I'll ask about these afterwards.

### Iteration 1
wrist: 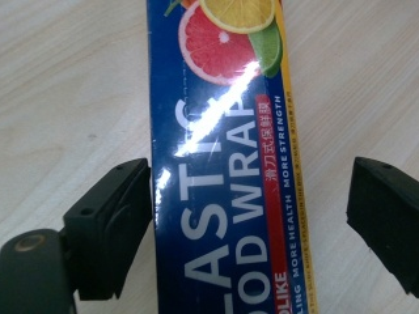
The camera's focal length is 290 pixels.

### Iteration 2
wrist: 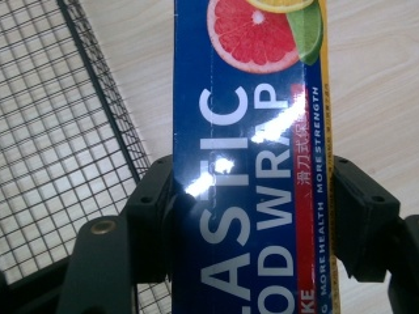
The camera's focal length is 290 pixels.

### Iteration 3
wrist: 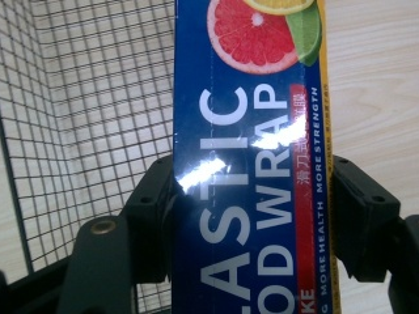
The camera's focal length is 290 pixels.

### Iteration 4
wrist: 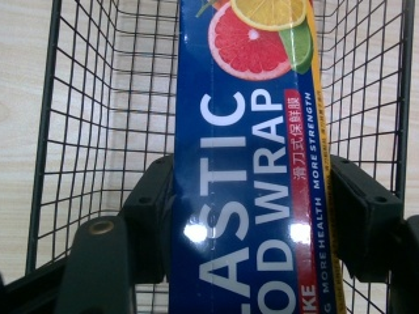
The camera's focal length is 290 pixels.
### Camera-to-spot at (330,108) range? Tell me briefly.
The camera depth at the spot at (330,108) is 196 mm.

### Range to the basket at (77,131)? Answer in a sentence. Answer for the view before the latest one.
The distance from the camera to the basket at (77,131) is 254 mm.

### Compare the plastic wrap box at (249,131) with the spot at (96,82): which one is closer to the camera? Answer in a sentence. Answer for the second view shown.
Of the spot at (96,82) and the plastic wrap box at (249,131), the one nearer the lens is the plastic wrap box at (249,131).

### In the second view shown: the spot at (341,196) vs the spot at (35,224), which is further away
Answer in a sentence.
Between the spot at (341,196) and the spot at (35,224), the greater distance from the camera belongs to the spot at (35,224).

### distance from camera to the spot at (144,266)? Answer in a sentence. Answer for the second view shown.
Measured from the camera, the spot at (144,266) is 70 mm away.

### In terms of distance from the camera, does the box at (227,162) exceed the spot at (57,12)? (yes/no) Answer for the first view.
No

